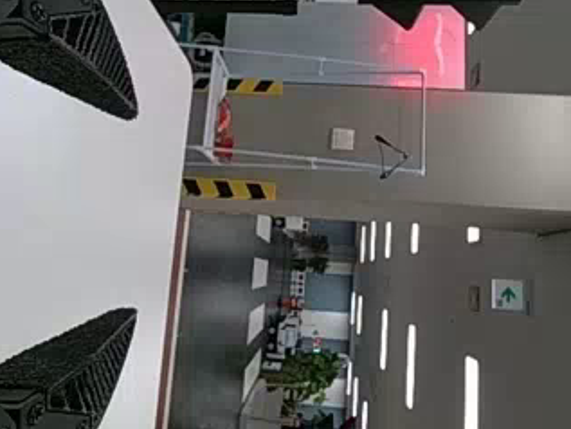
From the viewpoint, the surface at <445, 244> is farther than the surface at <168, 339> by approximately 200 cm.
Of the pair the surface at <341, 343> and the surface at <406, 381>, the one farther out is the surface at <341, 343>.
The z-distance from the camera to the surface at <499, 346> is 336 cm.
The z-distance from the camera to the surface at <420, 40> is 236 cm.
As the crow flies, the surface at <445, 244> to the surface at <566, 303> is 245 cm.
